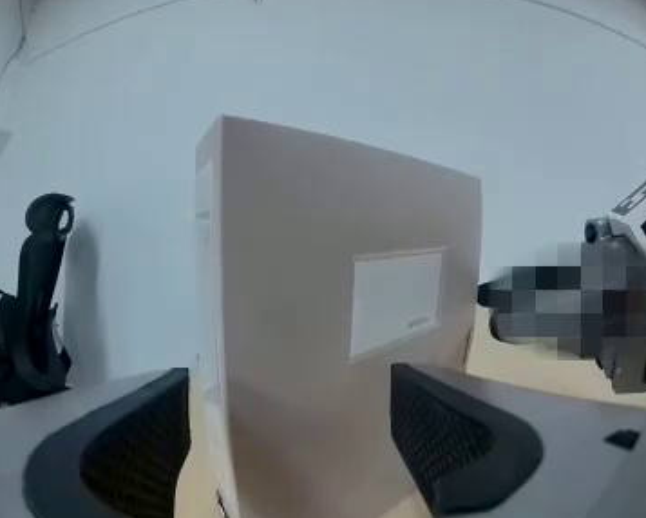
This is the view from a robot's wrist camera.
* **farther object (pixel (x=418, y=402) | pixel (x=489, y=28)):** pixel (x=489, y=28)
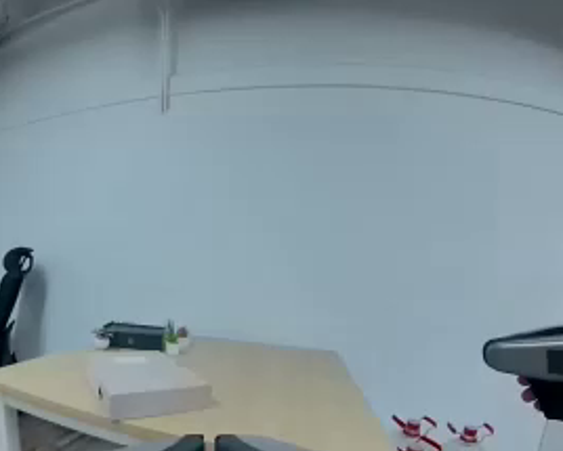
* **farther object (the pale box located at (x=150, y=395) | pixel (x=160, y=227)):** pixel (x=160, y=227)
